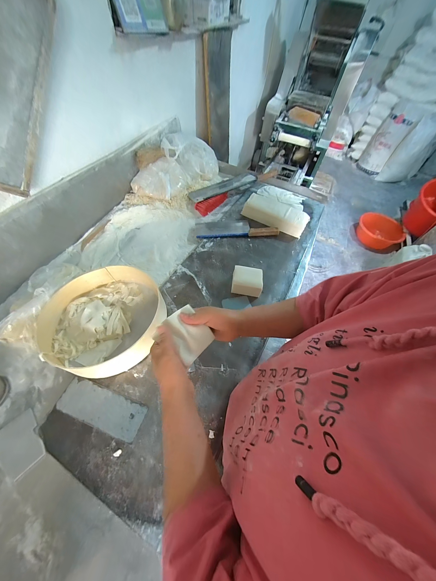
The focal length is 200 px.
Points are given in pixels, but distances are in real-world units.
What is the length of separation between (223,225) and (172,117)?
1.944 feet

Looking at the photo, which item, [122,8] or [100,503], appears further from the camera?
[122,8]

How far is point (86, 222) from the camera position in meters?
0.723

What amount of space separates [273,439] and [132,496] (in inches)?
13.76

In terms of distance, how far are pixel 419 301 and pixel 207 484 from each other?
0.313m

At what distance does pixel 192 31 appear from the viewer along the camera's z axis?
29.37 inches

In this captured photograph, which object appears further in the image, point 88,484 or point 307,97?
point 307,97

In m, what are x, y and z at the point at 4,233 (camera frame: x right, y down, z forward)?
(-0.561, -0.150, 0.527)

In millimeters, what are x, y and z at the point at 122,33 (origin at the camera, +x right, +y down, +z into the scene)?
(-278, -753, 589)

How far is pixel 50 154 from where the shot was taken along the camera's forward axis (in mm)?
580

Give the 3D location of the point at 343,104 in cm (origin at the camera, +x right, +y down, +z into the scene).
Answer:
(103.6, -153.9, 166.6)

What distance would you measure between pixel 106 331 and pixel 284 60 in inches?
98.34

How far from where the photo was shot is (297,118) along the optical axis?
1.505 m

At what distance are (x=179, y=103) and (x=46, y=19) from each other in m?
0.595

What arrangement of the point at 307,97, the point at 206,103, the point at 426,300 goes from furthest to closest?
the point at 307,97 → the point at 206,103 → the point at 426,300

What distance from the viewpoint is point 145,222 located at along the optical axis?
0.800 meters

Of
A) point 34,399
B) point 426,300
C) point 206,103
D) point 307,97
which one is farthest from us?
point 307,97

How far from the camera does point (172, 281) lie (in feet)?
2.105

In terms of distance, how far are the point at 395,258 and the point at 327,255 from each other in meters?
0.463

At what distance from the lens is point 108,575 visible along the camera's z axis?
1.183 ft

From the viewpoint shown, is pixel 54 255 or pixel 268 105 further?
pixel 268 105

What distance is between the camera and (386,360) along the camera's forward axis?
0.177m

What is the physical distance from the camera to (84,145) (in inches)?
25.19
